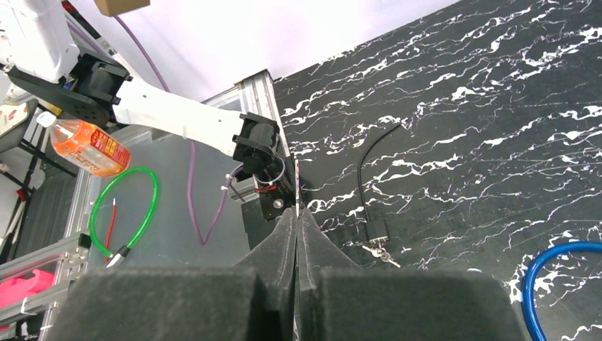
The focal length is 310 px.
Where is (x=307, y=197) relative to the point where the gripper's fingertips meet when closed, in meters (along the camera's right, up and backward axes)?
(0.014, -0.026, -0.431)

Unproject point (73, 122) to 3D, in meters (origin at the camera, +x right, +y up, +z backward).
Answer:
(-0.511, 0.114, -0.682)

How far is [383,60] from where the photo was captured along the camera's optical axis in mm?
701

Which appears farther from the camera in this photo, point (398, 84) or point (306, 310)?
point (398, 84)

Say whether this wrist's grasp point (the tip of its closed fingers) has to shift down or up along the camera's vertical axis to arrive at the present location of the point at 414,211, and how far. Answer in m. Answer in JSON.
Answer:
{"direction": "down", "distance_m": 0.043}

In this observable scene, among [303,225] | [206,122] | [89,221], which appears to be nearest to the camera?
[303,225]

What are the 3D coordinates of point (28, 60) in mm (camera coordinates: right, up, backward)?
(-351, 146, -392)

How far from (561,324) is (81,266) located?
862 millimetres

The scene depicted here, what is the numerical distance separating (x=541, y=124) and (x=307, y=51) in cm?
52.7

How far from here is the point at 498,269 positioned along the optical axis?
0.42 meters

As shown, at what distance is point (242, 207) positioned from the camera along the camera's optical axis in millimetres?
616

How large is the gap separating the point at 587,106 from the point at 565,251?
0.864 feet

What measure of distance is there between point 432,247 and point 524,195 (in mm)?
161

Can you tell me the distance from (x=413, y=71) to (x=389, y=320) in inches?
27.82

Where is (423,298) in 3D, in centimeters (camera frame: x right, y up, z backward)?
(1.3, -1.3, -3.2)

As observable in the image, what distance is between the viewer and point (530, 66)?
573 mm

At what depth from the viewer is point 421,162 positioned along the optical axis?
21.44 inches

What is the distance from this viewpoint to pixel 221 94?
2.715ft

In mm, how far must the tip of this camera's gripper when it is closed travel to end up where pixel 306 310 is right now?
98

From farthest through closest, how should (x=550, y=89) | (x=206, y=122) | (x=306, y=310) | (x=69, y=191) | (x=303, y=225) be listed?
(x=69, y=191) > (x=550, y=89) > (x=206, y=122) > (x=303, y=225) > (x=306, y=310)

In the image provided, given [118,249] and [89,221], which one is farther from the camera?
[89,221]

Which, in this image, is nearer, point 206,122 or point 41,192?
point 206,122

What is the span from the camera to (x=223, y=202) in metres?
0.64

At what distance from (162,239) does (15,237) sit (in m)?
2.10

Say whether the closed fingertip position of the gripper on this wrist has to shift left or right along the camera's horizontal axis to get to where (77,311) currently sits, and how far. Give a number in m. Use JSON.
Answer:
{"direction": "left", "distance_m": 0.021}

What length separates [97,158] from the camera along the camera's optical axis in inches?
28.26

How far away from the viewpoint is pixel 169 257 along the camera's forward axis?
2.003 feet
